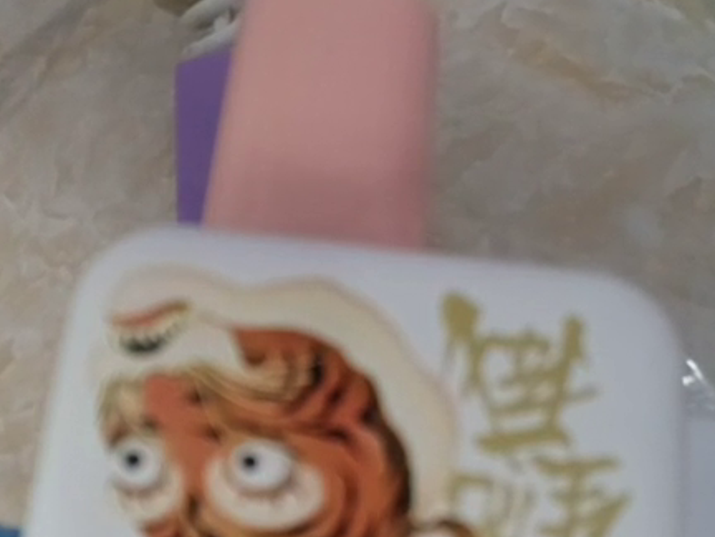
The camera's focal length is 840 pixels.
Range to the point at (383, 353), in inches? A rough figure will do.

The depth is 3in.

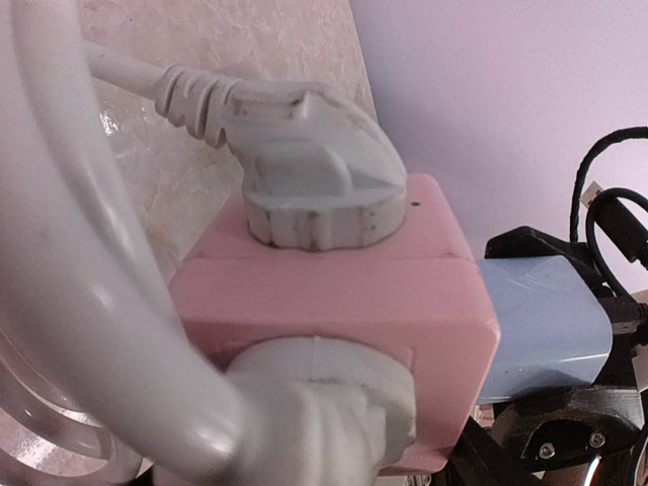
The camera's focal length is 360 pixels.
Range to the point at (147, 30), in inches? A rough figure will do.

The depth is 7in.

